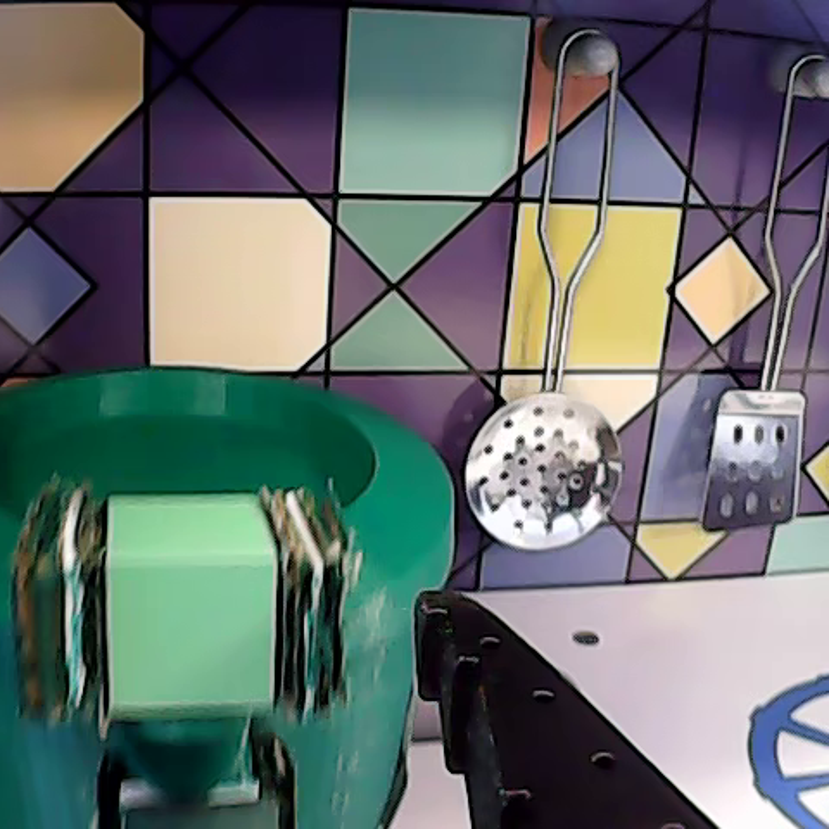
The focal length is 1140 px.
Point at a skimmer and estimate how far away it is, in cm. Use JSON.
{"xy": [543, 468], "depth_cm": 35.8}
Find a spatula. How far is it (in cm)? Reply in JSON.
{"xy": [755, 456], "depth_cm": 37.3}
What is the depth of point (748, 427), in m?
0.371
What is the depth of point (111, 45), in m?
0.302
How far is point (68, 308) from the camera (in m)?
0.329
